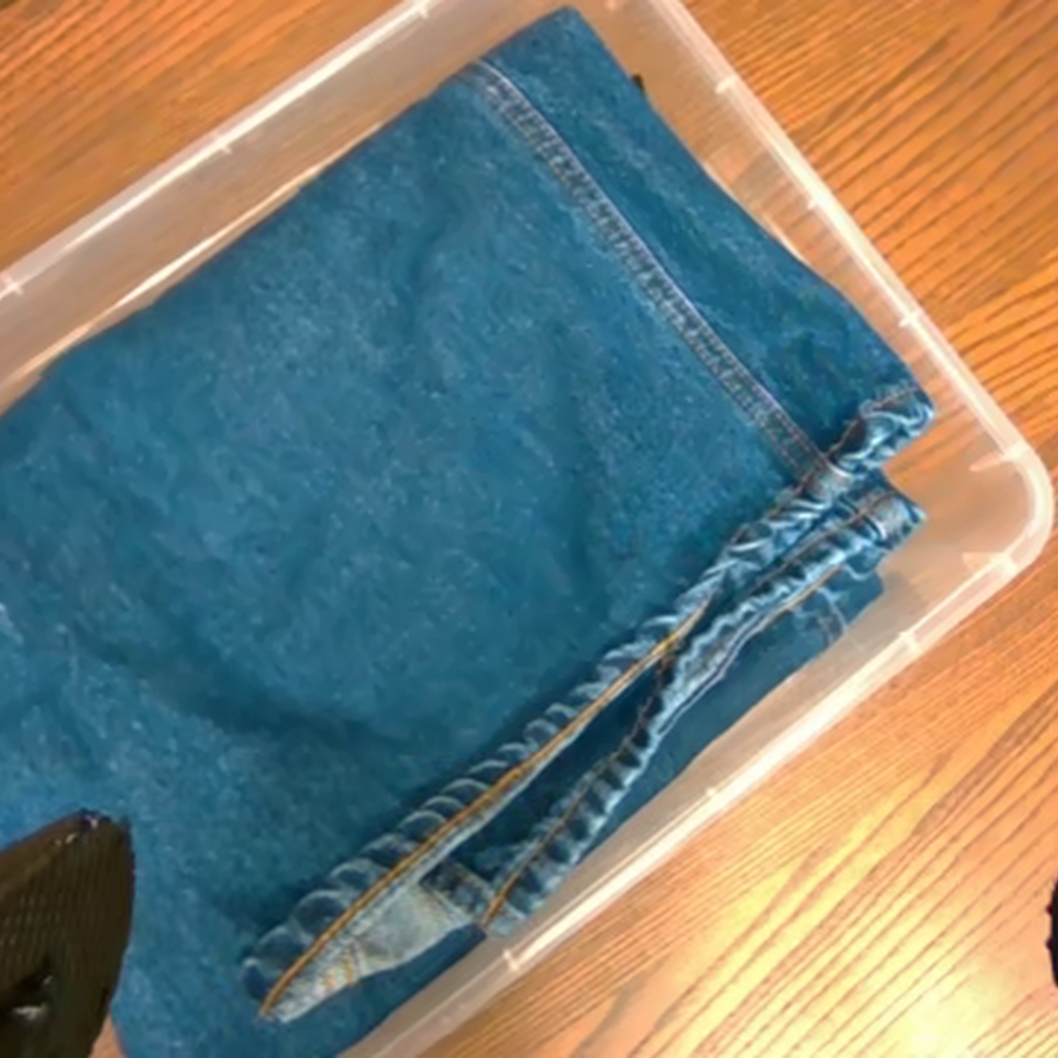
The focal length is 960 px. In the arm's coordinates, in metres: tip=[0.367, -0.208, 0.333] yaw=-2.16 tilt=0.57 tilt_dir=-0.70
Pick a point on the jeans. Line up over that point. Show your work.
Jeans: at (377, 504)
Going straight down, the gripper lands at: (534, 707)
Gap right in the image ≈ -0.054 m
Gap up in the image ≈ 0.068 m
Image right, in the arm's axes = (cos(yaw), sin(yaw)) = (cos(-2.16), sin(-2.16)) = (-0.556, -0.831)
Image up, in the arm's axes = (-sin(yaw), cos(yaw)) = (0.831, -0.556)
Move = gap right * image right + gap up * image up = -0.054 * (-0.556, -0.831) + 0.068 * (0.831, -0.556) = (0.087, 0.007) m
Target = tip + move = (0.367, -0.208) + (0.087, 0.007) = (0.454, -0.201) m
Distance to move = sqrt(0.087^2 + 0.007^2) = 0.087 m
Lined up already (within 0.02 m)? 0.087 >= 0.02, so no
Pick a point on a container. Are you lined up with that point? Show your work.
Container: at (980, 559)
Going straight down, the gripper lands at: (534, 707)
Gap right in the image ≈ 0.146 m
Gap up in the image ≈ 0.051 m
Image right, in the arm's axes = (cos(yaw), sin(yaw)) = (cos(-2.16), sin(-2.16)) = (-0.556, -0.831)
Image up, in the arm's axes = (-sin(yaw), cos(yaw)) = (0.831, -0.556)
Move = gap right * image right + gap up * image up = 0.146 * (-0.556, -0.831) + 0.051 * (0.831, -0.556) = (-0.039, -0.150) m
Target = tip + move = (0.367, -0.208) + (-0.039, -0.150) = (0.328, -0.358) m
Distance to move = sqrt((-0.039)^2 + (-0.150)^2) = 0.155 m
Lined up (within 0.02 m)? 0.155 >= 0.02, so no
